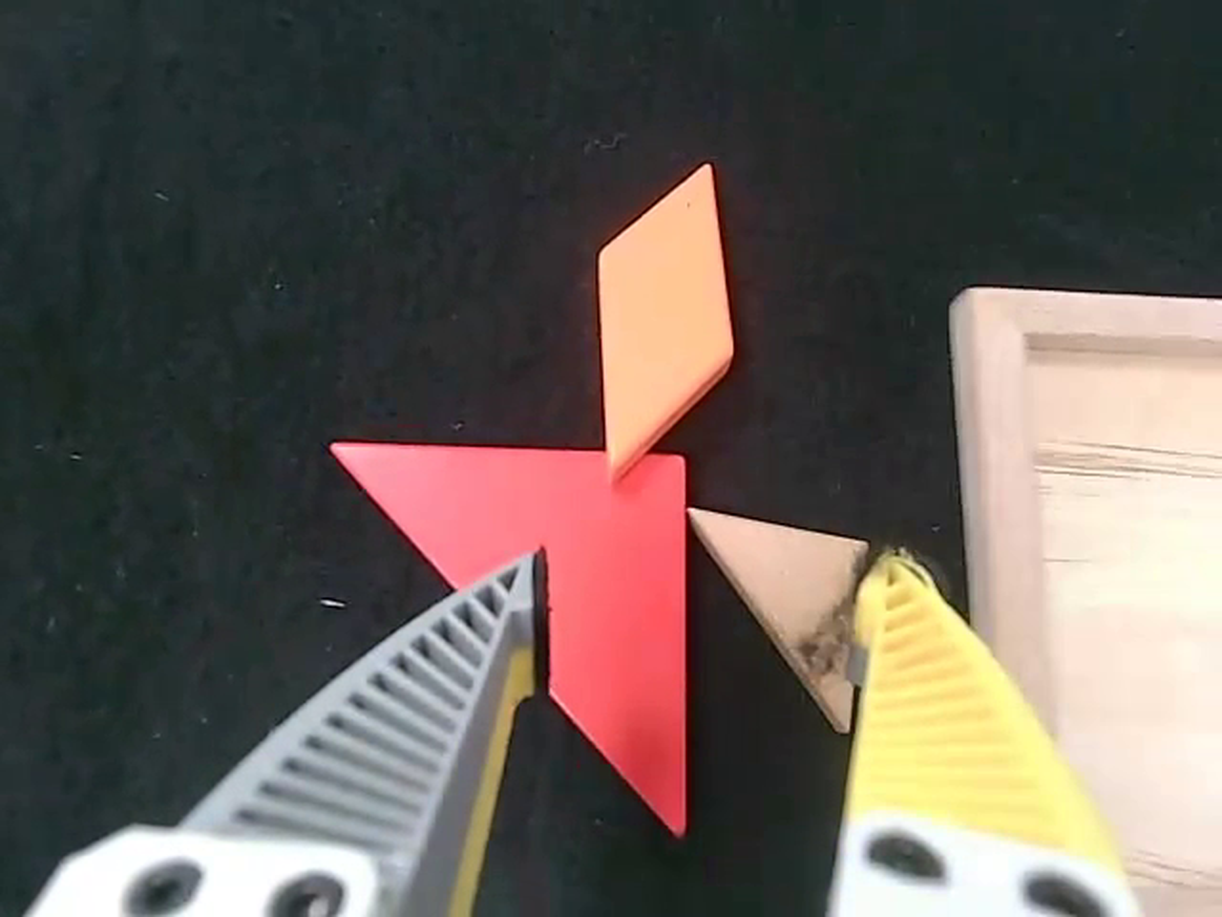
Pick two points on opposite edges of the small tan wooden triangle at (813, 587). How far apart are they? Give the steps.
Physical size ≈ 2.5 cm
Opposite edges: (761, 625), (867, 549)
Size in the image = √((867 - 761)² + (625 - 549)²) = 130 px
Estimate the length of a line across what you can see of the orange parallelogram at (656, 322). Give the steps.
Physical size ≈ 2.6 cm
Opposite edges: (600, 326), (729, 318)
Size in the image = √((729 - 600)² + (326 - 318)²) = 129 px
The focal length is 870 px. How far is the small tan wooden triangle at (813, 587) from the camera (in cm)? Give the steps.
Depth = focal length · physical size / size in the image = 870 · 2.5 / 130 = 16.7 cm
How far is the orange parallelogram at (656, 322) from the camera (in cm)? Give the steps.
Depth = focal length · physical size / size in the image = 870 · 2.6 / 129 = 17.5 cm
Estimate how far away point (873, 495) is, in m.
0.172
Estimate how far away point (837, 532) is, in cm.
17.0
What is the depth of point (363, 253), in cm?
18.8
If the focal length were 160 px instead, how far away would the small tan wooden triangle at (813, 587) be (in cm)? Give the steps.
Depth = focal length · physical size / size in the image = 160 · 2.5 / 130 = 3.1 cm
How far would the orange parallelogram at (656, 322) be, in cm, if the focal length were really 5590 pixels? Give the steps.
Depth = focal length · physical size / size in the image = 5590 · 2.6 / 129 = 112.7 cm
